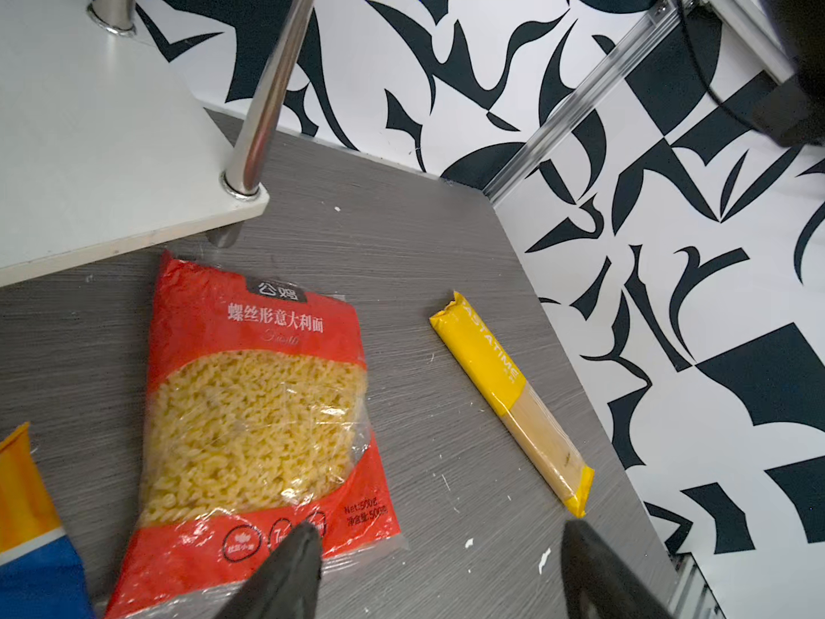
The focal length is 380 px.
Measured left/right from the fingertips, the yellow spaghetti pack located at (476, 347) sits 5.4 cm to the right.
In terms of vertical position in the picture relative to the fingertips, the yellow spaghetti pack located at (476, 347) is further up.
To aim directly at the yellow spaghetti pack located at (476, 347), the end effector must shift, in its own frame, down.
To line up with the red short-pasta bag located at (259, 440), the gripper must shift left.
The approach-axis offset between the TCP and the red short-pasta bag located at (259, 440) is 14.1 cm.
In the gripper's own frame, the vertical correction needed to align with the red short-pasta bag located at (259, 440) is 9.5 cm down.
